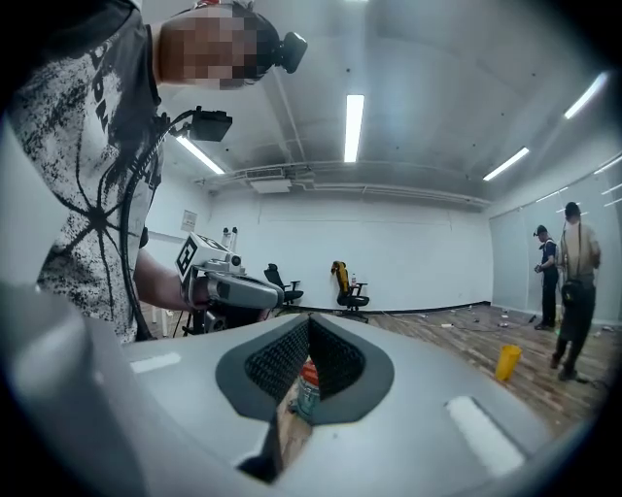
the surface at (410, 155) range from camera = 252 cm.
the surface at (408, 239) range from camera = 317 cm.
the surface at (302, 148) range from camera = 280 cm.
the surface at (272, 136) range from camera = 250 cm.
